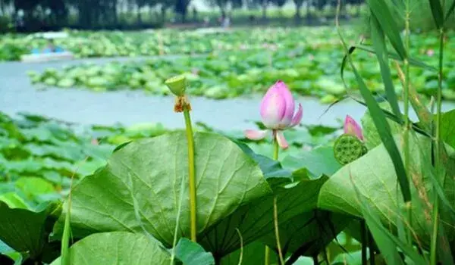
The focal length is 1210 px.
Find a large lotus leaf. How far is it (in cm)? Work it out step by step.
Position in the image: (161, 183)
Edge pixels: (64, 207), (259, 168)
Span in pixels = √((259 - 64)² + (207 - 168)²) = 199 px
Physical span ≈ 42.4 cm
Distance = focal length × physical span / span in pixels = 1210 × 42.4 / 199 = 257.8 cm
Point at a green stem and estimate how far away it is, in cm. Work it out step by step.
Position in the image: (191, 174)
Edge pixels: (186, 107), (194, 241)
Span in pixels = √((194 - 186)² + (241 - 107)²) = 134 px
Physical span ≈ 27.7 cm
Distance = focal length × physical span / span in pixels = 1210 × 27.7 / 134 = 250.1 cm
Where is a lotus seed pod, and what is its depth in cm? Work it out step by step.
Position in the image: (348, 149)
Edge pixels: (334, 153), (363, 144)
Span in pixels = √((363 - 334)² + (153 - 144)²) = 30 px
Physical span ≈ 6.9 cm
Distance = focal length × physical span / span in pixels = 1210 × 6.9 / 30 = 278.3 cm
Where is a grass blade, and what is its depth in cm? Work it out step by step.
Position in the image: (384, 64)
Edge pixels: (371, 14), (400, 119)
Span in pixels = √((400 - 371)² + (119 - 14)²) = 109 px
Physical span ≈ 19.6 cm
Distance = focal length × physical span / span in pixels = 1210 × 19.6 / 109 = 217.6 cm
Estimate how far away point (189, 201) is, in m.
2.559
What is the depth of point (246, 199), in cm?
256.2
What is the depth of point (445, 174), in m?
2.470
